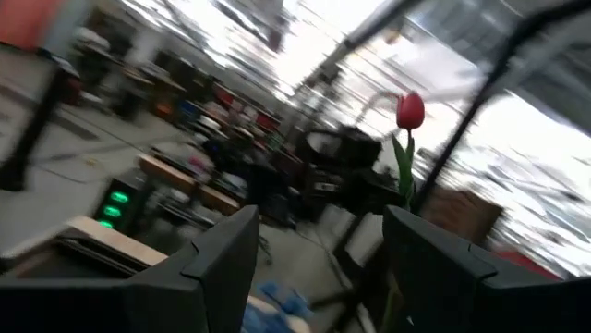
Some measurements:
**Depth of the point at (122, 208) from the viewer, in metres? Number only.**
1.96

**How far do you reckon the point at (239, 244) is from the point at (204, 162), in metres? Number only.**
2.15

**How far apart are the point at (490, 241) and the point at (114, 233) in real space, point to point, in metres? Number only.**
2.58

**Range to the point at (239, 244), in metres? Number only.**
0.08

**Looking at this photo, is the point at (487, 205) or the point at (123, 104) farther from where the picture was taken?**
point at (123, 104)

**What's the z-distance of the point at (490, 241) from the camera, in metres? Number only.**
2.36

